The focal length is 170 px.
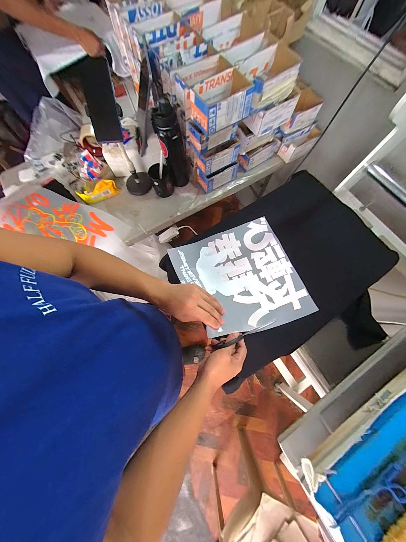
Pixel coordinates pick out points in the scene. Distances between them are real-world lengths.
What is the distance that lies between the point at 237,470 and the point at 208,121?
1.780m

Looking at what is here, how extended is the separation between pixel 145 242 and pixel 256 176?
709 mm

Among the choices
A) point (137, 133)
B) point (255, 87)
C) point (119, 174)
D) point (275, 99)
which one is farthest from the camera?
point (119, 174)

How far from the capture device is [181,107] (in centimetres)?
53.4

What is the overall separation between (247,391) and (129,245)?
1230 mm

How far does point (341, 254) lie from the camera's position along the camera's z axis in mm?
541

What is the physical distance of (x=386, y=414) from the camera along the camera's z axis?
305 mm

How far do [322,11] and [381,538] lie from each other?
1403 millimetres

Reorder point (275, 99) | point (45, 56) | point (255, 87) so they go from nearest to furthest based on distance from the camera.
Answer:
point (255, 87) → point (275, 99) → point (45, 56)

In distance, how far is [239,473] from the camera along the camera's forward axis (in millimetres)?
1076

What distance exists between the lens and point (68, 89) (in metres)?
0.978

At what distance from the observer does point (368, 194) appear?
2.222 ft

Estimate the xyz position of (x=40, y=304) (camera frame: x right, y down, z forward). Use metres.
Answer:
(-0.173, 0.036, 0.183)

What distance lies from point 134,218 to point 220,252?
0.430 m

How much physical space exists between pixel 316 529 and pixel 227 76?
5.309ft

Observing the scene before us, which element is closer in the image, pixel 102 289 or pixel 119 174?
pixel 102 289

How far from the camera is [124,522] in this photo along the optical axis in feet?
0.718

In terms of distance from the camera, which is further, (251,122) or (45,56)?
(45,56)

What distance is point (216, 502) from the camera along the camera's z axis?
41.75 inches

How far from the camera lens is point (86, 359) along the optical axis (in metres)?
0.202

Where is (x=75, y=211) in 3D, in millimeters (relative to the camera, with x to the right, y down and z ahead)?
(-485, -226, 655)

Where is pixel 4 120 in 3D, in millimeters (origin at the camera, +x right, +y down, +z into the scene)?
(-1948, -1477, 1686)

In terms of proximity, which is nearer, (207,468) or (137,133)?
(137,133)
